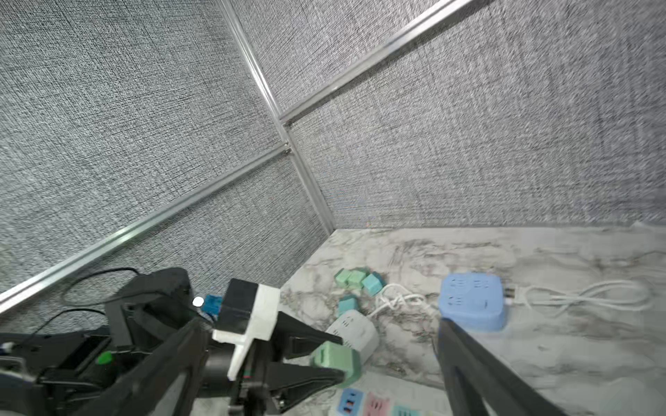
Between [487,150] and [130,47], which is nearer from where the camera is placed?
[487,150]

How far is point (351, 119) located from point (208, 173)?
0.492 m

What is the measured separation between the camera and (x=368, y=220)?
2.930 ft

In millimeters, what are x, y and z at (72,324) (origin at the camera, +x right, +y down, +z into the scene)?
(-580, 264, 533)

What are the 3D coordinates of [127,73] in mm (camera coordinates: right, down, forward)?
(-544, -331, 641)

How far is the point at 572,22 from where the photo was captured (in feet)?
1.176

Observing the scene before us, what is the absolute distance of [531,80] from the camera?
417mm

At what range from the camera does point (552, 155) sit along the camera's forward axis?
0.445 meters

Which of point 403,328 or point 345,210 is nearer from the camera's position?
point 403,328

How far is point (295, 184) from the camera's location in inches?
39.86

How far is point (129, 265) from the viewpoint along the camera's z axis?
2.060 feet

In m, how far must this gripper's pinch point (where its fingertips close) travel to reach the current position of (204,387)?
0.215

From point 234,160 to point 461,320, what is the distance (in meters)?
0.775

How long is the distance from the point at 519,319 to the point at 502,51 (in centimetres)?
43.8

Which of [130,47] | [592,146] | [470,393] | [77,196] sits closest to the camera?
[470,393]

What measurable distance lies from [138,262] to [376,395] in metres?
0.666

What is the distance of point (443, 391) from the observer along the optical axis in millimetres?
344

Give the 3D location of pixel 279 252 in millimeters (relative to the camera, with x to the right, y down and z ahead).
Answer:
(-181, 188, 931)

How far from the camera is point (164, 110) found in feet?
2.275

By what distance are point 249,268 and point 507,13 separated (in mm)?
910

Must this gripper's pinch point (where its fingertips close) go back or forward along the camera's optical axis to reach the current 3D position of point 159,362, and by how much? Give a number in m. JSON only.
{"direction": "back", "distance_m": 0.024}

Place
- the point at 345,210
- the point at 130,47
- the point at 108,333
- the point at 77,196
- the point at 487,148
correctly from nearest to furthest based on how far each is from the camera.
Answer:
the point at 108,333 → the point at 487,148 → the point at 77,196 → the point at 130,47 → the point at 345,210

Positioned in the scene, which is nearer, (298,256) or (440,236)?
(440,236)

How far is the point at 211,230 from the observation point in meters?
0.768

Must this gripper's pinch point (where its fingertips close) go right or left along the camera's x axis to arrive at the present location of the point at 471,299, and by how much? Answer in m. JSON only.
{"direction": "right", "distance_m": 0.262}

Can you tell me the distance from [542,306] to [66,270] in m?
0.958

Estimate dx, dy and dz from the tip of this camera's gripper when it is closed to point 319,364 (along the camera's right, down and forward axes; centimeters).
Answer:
(-0.6, 10.5, 14.4)
